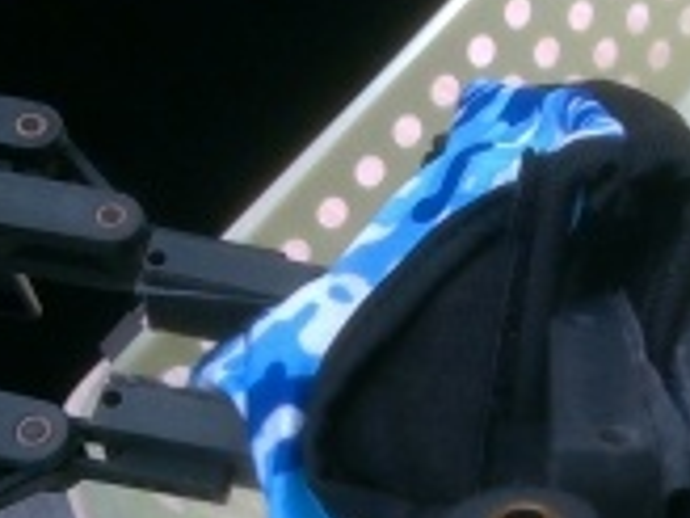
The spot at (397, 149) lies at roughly 258 millimetres from the camera.
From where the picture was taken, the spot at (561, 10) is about 261 millimetres away.
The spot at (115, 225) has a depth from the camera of 171 millimetres.
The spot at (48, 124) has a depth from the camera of 179 millimetres.
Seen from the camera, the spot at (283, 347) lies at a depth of 129 millimetres.
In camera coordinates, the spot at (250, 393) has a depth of 127 millimetres.
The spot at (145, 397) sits 157 millimetres from the camera.
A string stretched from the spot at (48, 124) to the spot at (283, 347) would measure 75 millimetres.
